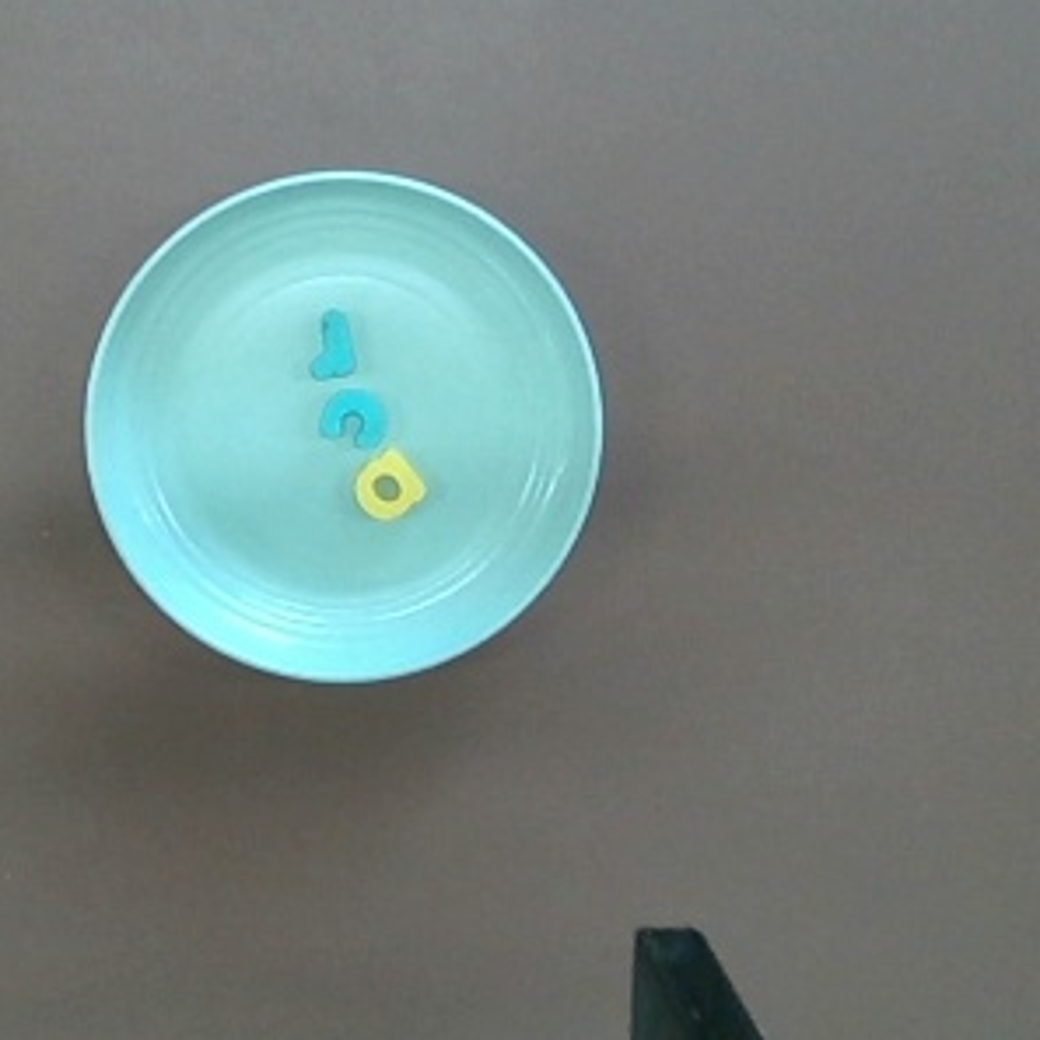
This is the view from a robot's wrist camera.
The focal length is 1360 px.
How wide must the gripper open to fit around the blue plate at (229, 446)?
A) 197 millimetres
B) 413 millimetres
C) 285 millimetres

A)

